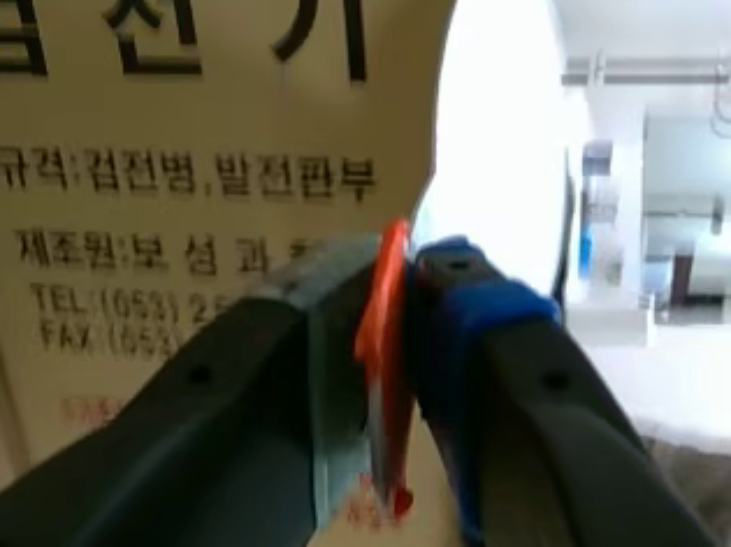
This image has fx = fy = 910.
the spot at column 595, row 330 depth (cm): 215.2
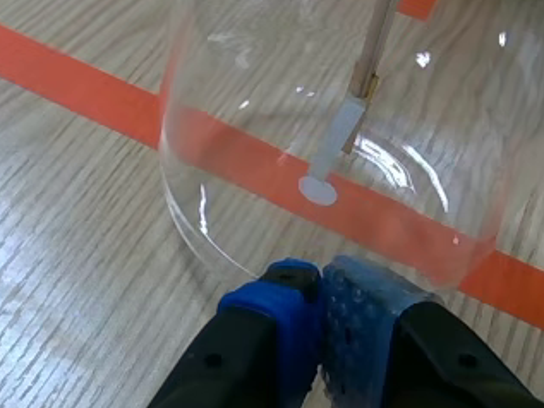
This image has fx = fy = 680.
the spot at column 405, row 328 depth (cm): 9.7
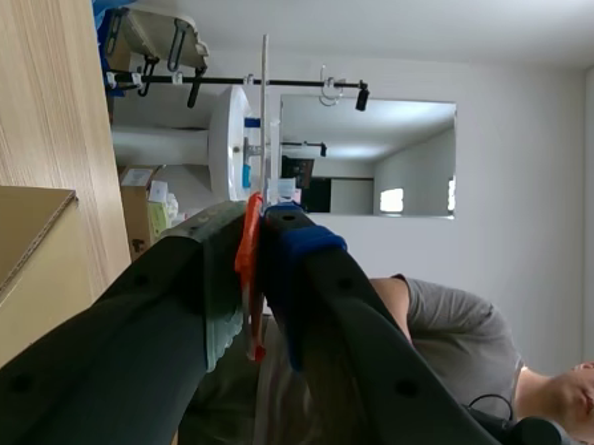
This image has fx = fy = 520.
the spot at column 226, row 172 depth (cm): 217.5
